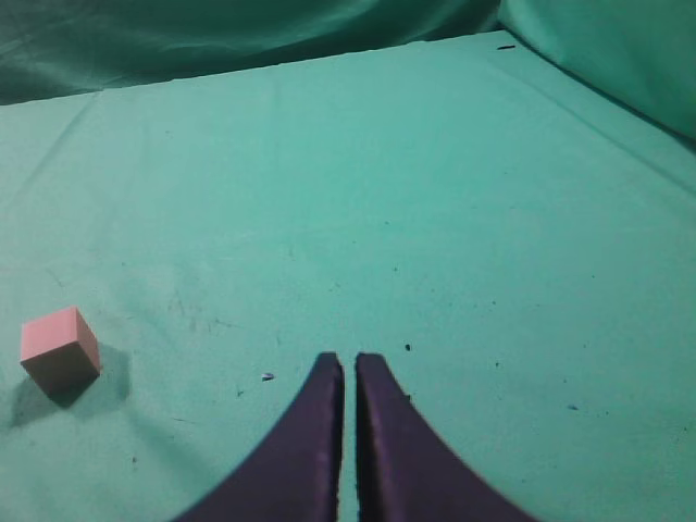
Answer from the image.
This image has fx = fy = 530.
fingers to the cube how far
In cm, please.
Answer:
23cm
